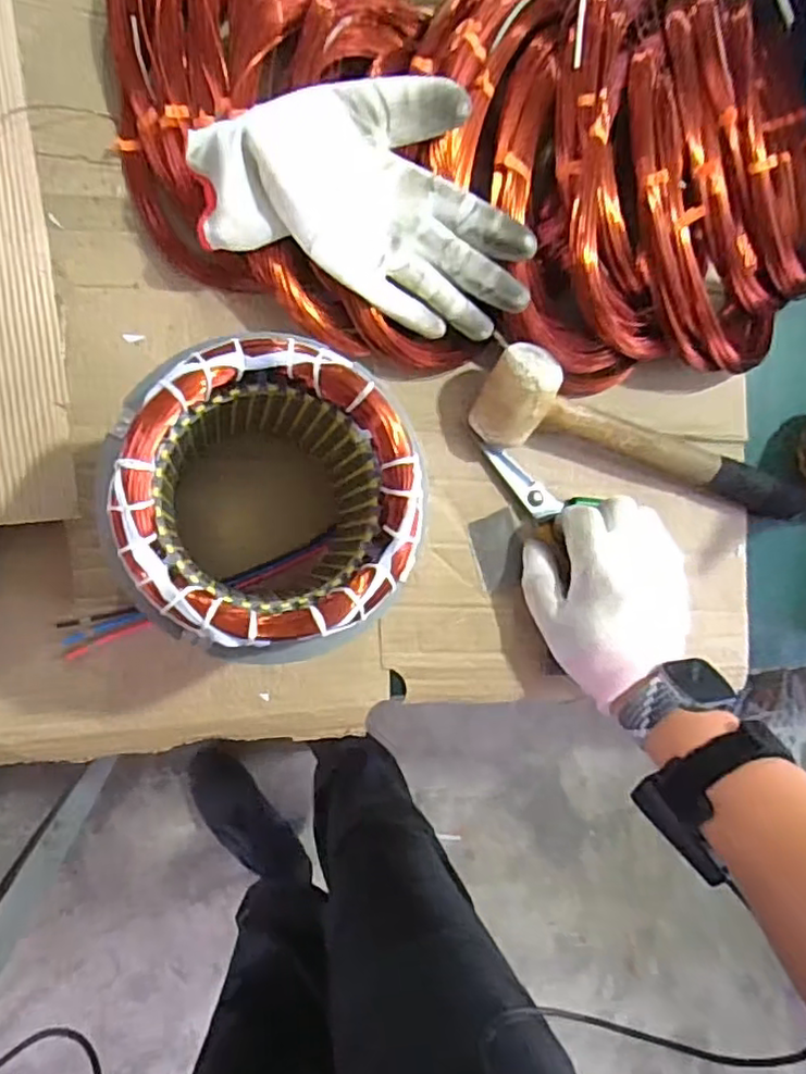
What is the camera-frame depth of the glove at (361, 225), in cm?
40.8
